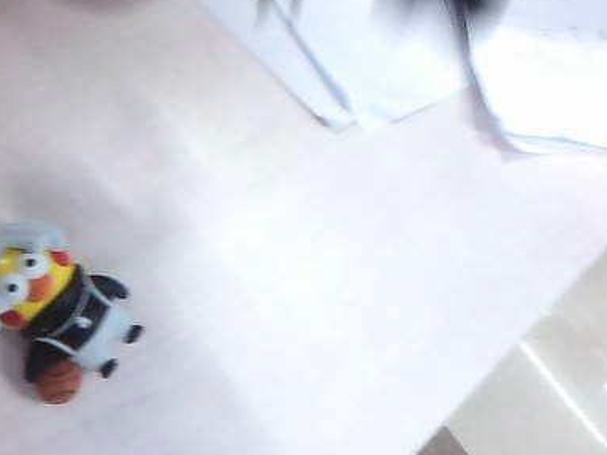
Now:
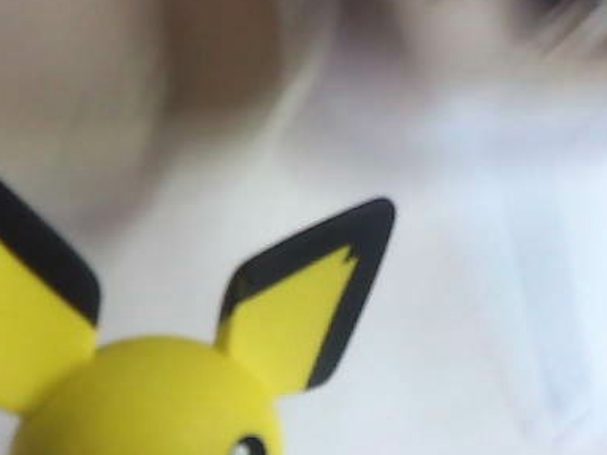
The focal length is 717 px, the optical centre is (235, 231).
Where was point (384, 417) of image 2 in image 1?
[193, 170]
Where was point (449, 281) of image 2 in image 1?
[210, 63]
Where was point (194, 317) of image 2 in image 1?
[12, 142]
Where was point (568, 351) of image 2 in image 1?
[326, 85]
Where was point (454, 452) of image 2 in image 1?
[258, 179]
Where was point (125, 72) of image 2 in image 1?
out of view
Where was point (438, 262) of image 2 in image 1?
[196, 53]
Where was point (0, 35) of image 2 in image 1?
out of view
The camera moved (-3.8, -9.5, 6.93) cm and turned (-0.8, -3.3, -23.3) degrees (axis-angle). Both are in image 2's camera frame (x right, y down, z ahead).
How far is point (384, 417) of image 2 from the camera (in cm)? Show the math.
In image 1: (193, 170)
Lens distortion: small
Corrected for the turn = (193, 170) rotated by (0.8, 3.3, 23.3) degrees = (263, 157)
Parallax in y = 157 - 417 = -260 px
Pixels from centre = 157 - 231 = -74 px
Depth = (focal length * move down - pixels from centre * move ahead) / parallax = (717 * (-9.5) - (-74) * 6.93) / (-260) = (-6811.5 - (-512.82)) / (-260) = -6298.68 / (-260) = 24.2 cm
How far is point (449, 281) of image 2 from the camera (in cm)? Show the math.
In image 1: (210, 63)
Lens distortion: small
Corrected for the turn = (210, 63) rotated by (0.8, 3.3, 23.3) degrees = (321, 64)
Parallax in y = 64 - 281 = -217 px
Pixels from centre = 64 - 231 = -167 px
Depth = (focal length * move down - pixels from centre * move ahead) / parallax = (717 * (-9.5) - (-167) * 6.93) / (-217) = (-6811.5 - (-1157.31)) / (-217) = -5654.19 / (-217) = 26.1 cm
